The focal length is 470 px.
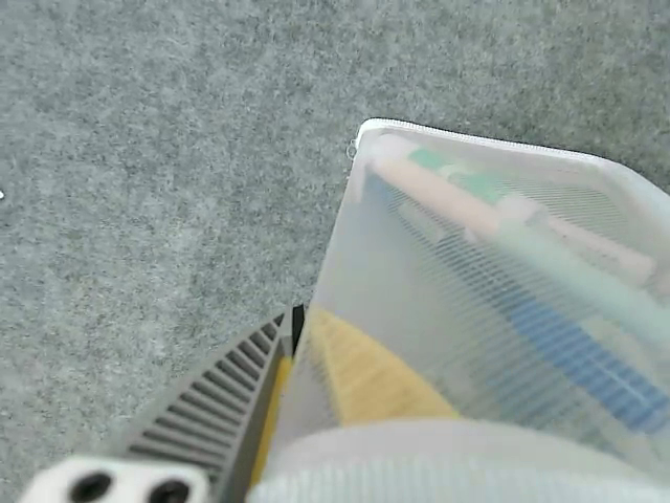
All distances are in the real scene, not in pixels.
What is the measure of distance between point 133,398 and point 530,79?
0.256 m

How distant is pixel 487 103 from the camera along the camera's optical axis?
0.237 metres

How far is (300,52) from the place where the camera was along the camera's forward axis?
193mm

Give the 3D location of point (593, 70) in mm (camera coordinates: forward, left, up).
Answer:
(225, -127, 82)

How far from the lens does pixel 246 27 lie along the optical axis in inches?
7.45

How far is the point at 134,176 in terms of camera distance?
211mm

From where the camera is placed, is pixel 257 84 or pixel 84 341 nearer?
pixel 257 84

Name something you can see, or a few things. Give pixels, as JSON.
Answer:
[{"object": "blue pen", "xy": [565, 351]}, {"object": "green-and-white pen", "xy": [471, 193]}]

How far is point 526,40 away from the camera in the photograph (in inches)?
8.79

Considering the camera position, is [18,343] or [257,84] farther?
[18,343]

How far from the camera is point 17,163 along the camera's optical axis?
21.0 centimetres

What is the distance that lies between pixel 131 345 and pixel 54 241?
0.062m

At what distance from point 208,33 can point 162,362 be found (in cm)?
15.7

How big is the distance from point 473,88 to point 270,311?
0.488 ft

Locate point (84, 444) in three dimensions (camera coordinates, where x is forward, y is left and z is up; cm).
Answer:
(26.0, 13.0, -10.9)

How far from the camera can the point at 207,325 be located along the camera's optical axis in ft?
0.778

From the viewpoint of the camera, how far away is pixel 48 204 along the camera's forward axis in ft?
0.709
